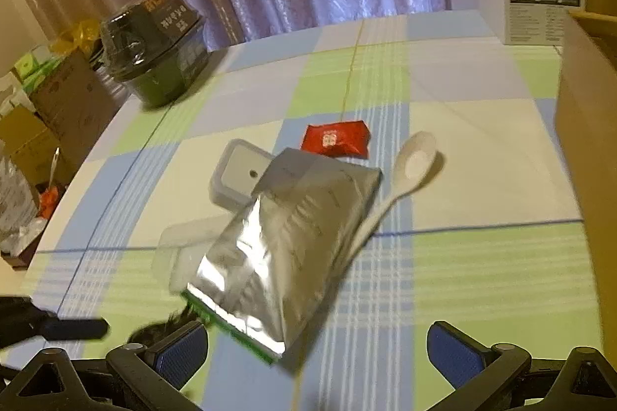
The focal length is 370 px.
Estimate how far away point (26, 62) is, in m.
0.99
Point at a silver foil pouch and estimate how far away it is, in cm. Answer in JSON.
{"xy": [285, 234], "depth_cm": 25.3}
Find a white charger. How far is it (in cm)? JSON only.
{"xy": [241, 176], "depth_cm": 31.2}
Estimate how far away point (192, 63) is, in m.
0.56
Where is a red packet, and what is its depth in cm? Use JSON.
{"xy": [337, 138], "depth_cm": 35.0}
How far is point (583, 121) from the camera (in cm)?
21.9
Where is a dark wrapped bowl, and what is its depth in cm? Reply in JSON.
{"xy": [153, 47], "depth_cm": 46.3}
